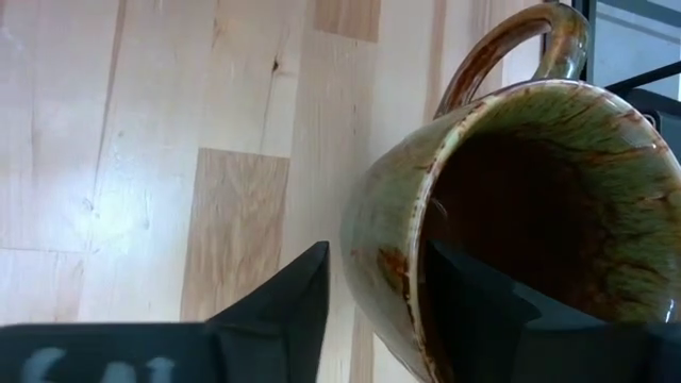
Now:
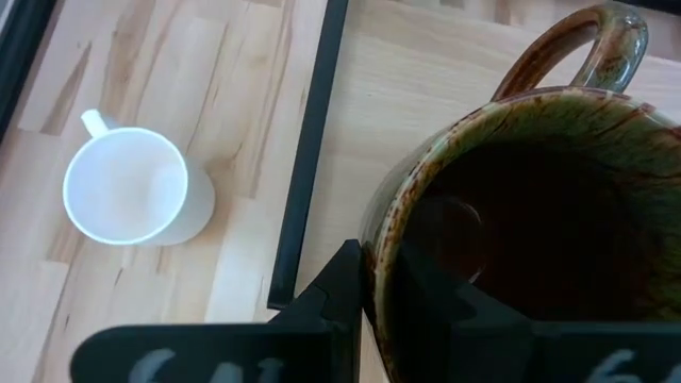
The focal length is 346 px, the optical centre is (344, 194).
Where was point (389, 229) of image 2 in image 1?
moved
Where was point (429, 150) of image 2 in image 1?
moved
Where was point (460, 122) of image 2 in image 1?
moved
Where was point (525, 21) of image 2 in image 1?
out of view
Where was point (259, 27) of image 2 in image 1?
out of view
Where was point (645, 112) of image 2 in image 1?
moved
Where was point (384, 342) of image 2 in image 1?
on the gripper
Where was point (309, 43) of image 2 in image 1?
out of view
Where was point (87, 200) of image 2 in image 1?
out of view
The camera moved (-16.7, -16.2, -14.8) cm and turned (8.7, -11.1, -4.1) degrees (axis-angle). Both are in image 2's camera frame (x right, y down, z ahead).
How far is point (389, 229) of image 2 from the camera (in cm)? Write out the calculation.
In image 1: it moved, so can't triangulate
Depth by eye ~ 8.5 cm
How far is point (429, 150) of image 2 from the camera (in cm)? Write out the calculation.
In image 1: it moved, so can't triangulate
Depth by eye ~ 8.9 cm
